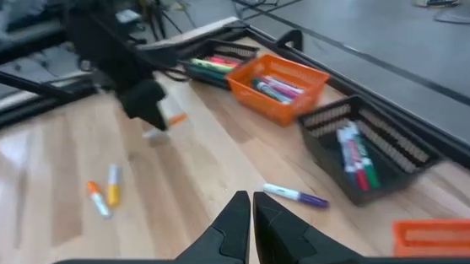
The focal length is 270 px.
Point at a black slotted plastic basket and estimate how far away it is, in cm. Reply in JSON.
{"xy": [403, 156], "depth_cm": 35.5}
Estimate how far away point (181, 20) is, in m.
3.386
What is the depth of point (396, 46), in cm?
218.9
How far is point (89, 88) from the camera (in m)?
0.662
